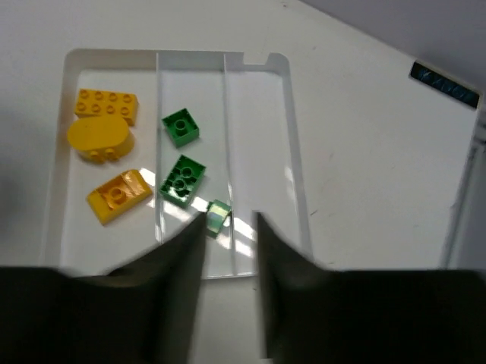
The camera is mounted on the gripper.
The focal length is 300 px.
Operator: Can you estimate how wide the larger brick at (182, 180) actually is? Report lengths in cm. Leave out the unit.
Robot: 3.6
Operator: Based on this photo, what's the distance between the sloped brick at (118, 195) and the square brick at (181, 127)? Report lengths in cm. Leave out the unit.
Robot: 10.6
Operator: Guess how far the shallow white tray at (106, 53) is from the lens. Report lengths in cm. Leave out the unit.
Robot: 34.7
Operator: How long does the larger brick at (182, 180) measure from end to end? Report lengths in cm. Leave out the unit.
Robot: 5.3
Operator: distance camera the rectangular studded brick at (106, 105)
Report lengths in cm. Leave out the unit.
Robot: 33.4
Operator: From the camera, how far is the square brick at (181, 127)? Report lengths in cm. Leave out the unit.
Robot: 35.4
